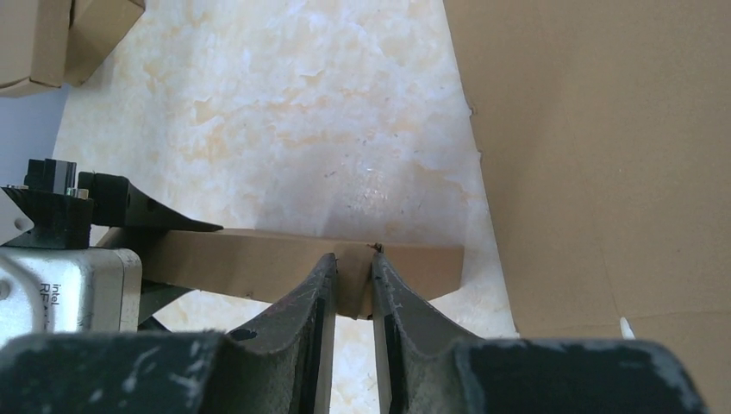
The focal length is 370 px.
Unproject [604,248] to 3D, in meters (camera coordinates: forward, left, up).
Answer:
(0.223, -0.144, -0.024)

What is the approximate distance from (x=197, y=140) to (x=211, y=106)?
40 millimetres

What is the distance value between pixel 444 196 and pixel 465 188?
0.017 meters

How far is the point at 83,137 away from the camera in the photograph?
53.6 centimetres

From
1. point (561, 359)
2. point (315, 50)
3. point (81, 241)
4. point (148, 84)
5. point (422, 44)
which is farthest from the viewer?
point (148, 84)

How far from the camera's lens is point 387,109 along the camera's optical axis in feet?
0.987

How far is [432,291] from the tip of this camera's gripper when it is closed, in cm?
8.2

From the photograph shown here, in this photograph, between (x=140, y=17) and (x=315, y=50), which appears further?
(x=140, y=17)

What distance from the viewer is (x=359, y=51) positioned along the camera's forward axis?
318 millimetres

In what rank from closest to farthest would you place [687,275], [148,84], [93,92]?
[687,275] → [148,84] → [93,92]

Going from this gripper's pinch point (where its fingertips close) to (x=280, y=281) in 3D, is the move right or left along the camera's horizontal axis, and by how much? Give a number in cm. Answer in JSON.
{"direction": "left", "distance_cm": 3.4}

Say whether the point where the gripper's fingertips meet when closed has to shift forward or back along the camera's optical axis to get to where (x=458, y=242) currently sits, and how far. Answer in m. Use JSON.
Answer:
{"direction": "forward", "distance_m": 0.117}

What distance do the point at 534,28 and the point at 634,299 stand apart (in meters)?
0.183

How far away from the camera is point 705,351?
7.77 inches

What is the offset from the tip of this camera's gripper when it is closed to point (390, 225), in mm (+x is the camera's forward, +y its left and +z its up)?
(144, -24, 8)

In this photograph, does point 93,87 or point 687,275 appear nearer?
point 687,275

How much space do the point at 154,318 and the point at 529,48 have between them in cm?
46.3

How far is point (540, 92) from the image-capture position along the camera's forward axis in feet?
0.807

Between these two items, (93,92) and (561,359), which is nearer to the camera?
(561,359)

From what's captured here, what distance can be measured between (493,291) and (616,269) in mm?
73

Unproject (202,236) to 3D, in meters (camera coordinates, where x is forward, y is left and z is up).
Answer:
(0.198, 0.087, -0.014)

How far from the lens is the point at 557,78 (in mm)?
241

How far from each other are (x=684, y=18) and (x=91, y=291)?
311mm

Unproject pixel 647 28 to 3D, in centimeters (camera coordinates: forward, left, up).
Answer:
(21.9, -16.8, 10.7)

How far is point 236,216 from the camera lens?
1.229 feet

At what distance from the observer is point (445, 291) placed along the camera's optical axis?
23.8cm

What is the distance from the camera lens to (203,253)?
0.196 m
